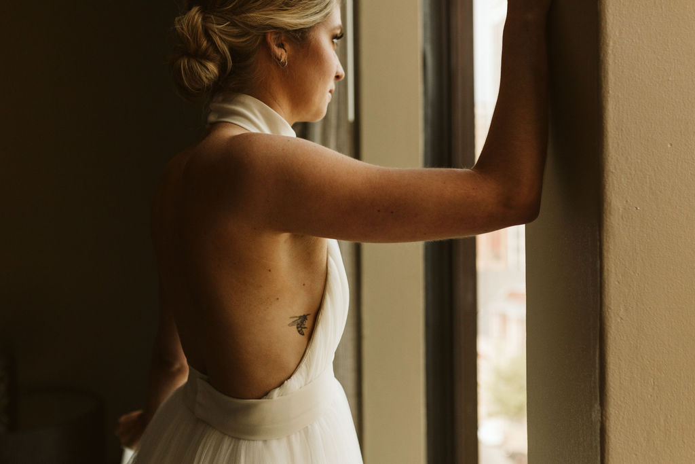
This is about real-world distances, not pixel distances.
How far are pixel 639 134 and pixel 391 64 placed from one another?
1.04 metres

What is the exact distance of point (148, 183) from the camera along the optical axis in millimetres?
2873

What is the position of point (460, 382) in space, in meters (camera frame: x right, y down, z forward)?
(0.33, 0.44, 1.69)

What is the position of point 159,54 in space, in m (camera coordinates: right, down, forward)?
(-0.94, -0.88, 2.86)

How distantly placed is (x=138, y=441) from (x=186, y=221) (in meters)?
0.74

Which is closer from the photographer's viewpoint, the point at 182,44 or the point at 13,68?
the point at 182,44

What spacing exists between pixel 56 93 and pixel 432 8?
1.96 metres

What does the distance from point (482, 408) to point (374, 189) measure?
1.32 metres

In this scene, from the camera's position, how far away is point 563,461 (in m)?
0.70

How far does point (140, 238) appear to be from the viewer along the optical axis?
2865mm

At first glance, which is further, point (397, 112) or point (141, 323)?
point (141, 323)

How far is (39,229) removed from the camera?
277 centimetres

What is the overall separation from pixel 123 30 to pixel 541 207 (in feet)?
8.67

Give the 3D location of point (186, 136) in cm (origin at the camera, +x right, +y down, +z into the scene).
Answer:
(-80, -48, 288)

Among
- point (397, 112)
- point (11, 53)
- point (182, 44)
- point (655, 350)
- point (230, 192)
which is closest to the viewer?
point (655, 350)

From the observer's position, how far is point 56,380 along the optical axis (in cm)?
281

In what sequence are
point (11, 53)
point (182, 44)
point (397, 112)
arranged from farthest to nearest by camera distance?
point (11, 53)
point (397, 112)
point (182, 44)

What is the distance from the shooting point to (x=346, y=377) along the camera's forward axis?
155 cm

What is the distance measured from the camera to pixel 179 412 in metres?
1.02

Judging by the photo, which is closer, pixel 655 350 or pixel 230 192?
pixel 655 350

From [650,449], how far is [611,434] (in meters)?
0.05

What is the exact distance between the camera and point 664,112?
23.9 inches

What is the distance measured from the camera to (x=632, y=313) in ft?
1.98
